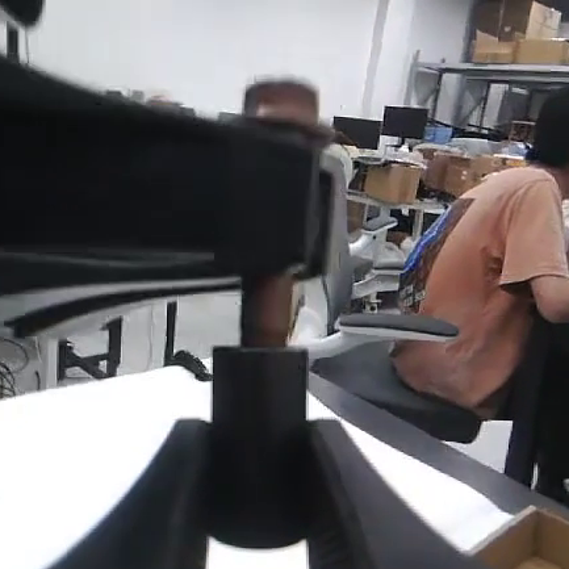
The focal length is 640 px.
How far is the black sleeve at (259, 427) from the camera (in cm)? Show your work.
True size ≈ 3.4 cm
Edge pixels: (255, 548), (263, 349)
Apparent size = √((263 - 255)² + (548 - 349)²) = 199 px
Distance from the camera = focal length · true size / apparent size = 640 · 3.4 / 199 = 10.9 cm
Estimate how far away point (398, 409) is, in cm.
158.6
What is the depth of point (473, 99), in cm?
598.2
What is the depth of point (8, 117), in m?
0.12
